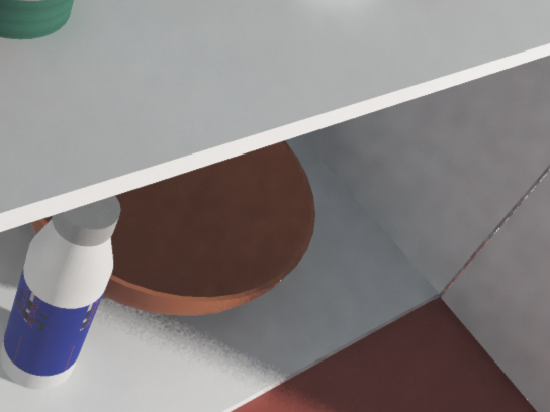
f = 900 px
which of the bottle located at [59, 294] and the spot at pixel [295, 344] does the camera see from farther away The spot at pixel [295, 344]
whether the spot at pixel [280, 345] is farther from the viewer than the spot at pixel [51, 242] Yes
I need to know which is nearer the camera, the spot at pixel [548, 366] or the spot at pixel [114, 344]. The spot at pixel [114, 344]
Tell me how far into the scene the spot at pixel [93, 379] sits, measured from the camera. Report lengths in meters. 0.515 m
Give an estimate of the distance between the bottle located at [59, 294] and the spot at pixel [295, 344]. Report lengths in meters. 0.199 m
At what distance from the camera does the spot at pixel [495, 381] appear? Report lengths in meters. 0.642 m
